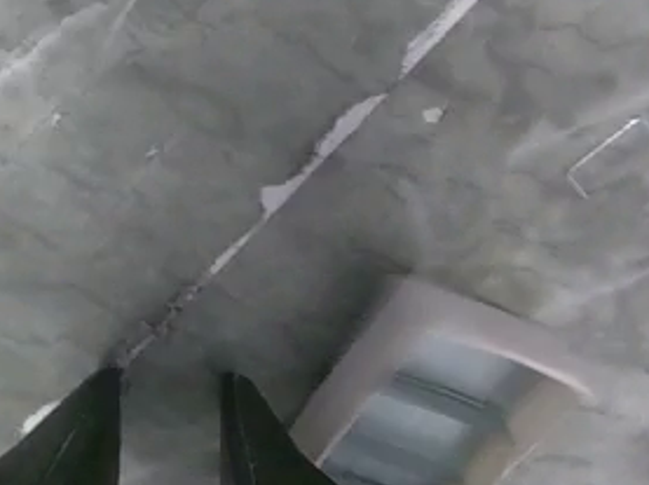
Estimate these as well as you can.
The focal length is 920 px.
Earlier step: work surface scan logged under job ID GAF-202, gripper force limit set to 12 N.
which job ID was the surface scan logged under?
The surface scan was logged under job ID GAF-202.
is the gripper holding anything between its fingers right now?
No, nothing between them.
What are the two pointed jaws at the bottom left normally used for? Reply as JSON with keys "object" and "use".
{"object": "gripper jaws", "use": "grasping and holding objects"}
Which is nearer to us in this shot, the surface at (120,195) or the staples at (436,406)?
The surface at (120,195).
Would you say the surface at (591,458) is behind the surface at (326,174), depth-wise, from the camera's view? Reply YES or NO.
YES.
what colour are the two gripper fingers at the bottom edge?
The gripper fingers are black.
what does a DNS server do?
A DNS server translates domain names into IP addresses.
